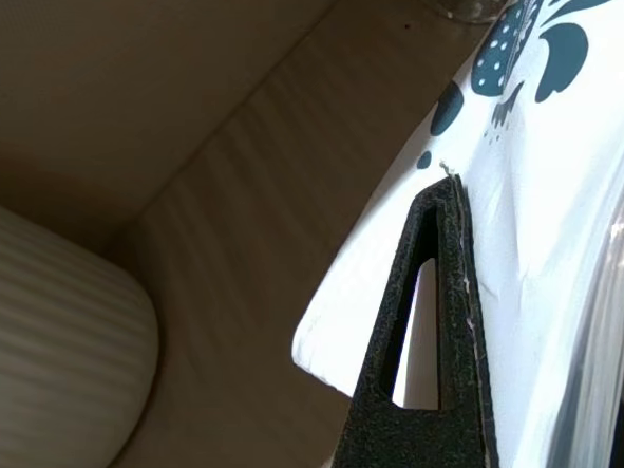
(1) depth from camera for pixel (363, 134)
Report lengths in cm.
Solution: 24.5
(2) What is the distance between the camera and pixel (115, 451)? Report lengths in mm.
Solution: 240
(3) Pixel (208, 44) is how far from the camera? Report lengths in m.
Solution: 0.275
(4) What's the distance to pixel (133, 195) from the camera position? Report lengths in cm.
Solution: 29.6
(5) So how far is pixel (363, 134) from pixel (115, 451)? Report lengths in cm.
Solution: 13.6
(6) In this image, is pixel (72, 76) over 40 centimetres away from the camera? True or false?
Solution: False.
